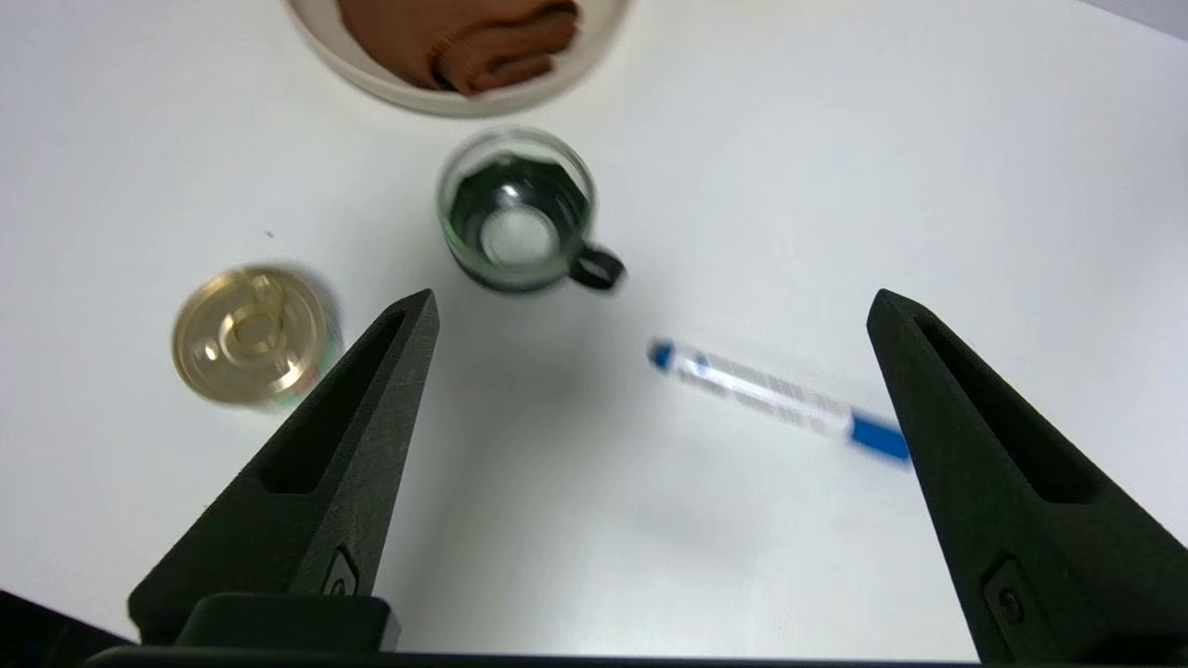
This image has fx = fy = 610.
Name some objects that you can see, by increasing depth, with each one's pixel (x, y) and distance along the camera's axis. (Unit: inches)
tin can: [260, 337], 10.9 in
blue and white marker: [790, 402], 12.7 in
glass cup: [516, 206], 13.4 in
brown cloth: [471, 47], 13.7 in

